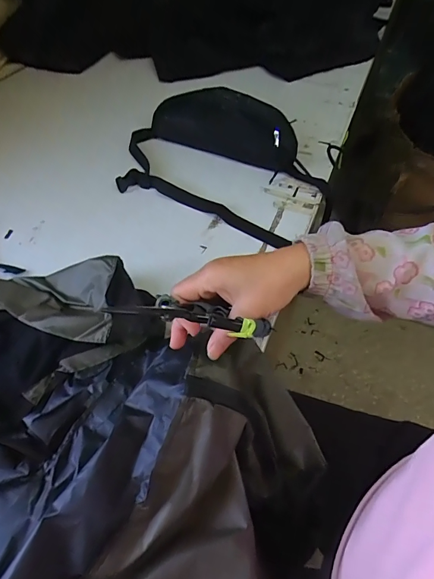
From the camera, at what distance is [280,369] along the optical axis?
1.235 m

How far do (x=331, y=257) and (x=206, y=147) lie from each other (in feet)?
1.512

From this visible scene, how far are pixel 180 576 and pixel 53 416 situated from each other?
0.209 meters

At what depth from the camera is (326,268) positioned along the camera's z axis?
1.103ft

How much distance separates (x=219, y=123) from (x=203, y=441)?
0.551 meters

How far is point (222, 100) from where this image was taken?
2.253 feet

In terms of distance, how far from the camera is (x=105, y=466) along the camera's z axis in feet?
1.182

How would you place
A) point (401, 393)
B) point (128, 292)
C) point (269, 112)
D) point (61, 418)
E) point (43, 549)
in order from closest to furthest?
1. point (43, 549)
2. point (61, 418)
3. point (128, 292)
4. point (269, 112)
5. point (401, 393)

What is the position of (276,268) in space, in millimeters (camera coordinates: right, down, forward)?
(53, -18, 341)

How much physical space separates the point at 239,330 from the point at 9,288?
1.266ft

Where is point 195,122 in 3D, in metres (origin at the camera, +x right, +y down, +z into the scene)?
(-0.041, -0.312, 0.716)

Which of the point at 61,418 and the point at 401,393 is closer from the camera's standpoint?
the point at 61,418

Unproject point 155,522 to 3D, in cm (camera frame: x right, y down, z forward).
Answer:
(-5.8, 22.0, 36.2)

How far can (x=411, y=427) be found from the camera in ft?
1.699

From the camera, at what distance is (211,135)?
27.59 inches

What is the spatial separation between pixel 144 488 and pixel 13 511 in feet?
0.477

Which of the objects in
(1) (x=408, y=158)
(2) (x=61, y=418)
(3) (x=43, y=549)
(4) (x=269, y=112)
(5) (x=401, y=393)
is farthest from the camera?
(5) (x=401, y=393)

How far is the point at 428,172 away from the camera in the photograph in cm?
98.3

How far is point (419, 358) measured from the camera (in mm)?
1225

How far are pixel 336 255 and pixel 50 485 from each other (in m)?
0.357

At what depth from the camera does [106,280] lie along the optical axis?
0.502 m

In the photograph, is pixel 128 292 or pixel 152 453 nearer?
pixel 152 453
